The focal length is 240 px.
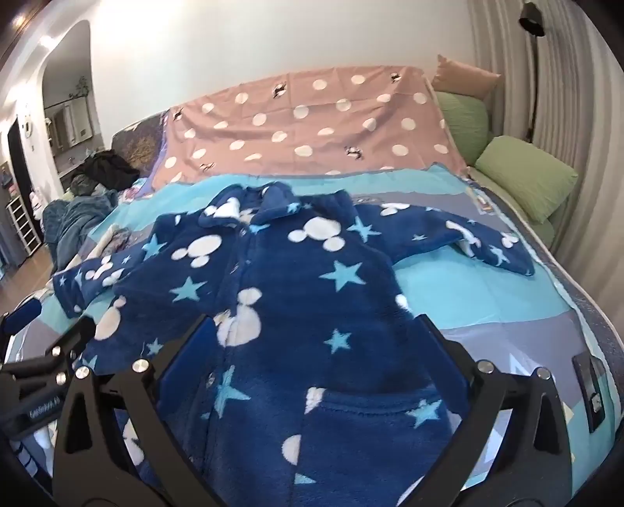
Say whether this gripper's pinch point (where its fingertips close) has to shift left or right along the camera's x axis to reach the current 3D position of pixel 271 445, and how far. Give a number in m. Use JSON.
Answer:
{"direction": "left", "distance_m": 0.032}

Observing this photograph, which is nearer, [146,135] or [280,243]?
[280,243]

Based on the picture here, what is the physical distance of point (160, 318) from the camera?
24.1cm

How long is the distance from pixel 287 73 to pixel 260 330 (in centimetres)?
125.1

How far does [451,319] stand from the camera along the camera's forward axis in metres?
0.232

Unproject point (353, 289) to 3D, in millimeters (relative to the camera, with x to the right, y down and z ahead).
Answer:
(46, 48, 267)

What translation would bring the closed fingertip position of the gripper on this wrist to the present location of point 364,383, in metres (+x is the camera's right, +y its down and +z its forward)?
(0.042, 0.077, 0.044)

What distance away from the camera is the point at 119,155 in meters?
1.045

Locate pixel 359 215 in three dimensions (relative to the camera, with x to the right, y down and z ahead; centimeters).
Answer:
(7.9, -5.5, 39.7)

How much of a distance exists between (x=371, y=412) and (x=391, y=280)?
152 mm

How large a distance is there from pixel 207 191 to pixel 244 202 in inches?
11.83

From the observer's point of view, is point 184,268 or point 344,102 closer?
point 184,268

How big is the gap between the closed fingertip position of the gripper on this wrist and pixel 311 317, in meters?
0.116

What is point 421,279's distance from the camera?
0.286 metres

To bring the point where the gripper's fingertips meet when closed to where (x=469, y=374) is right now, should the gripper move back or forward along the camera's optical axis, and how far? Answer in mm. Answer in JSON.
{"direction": "back", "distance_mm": 72}

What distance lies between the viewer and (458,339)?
20.8 centimetres

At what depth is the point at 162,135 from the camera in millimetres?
1042

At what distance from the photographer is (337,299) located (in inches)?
10.13

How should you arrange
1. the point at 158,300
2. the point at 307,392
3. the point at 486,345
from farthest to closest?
1. the point at 158,300
2. the point at 486,345
3. the point at 307,392

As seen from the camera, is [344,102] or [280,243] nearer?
[280,243]

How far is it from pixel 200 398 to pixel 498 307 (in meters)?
0.366

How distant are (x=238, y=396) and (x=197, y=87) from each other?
1.506m

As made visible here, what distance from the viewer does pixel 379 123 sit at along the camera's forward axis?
92.8 centimetres

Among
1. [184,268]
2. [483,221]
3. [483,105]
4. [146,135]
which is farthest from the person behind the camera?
[146,135]

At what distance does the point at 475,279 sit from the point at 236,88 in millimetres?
1317

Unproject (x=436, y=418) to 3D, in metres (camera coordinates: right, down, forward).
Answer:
(0.094, 0.129, 0.128)

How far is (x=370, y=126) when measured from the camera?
3.021 feet
